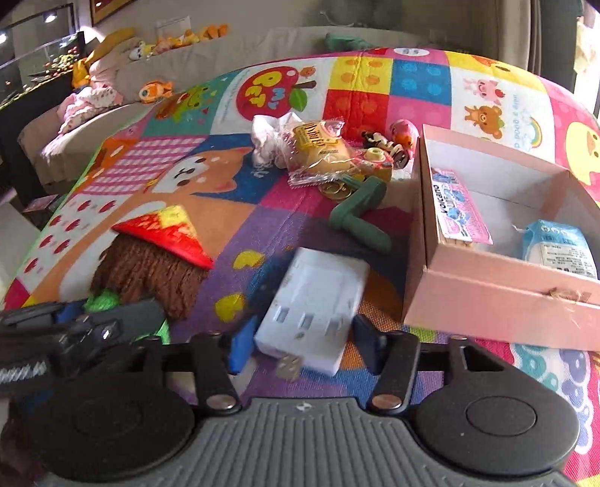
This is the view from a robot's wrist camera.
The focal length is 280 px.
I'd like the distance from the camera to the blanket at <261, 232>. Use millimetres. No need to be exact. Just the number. 233
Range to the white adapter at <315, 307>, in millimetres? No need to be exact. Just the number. 155
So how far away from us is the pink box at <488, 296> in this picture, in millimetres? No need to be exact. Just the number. 124
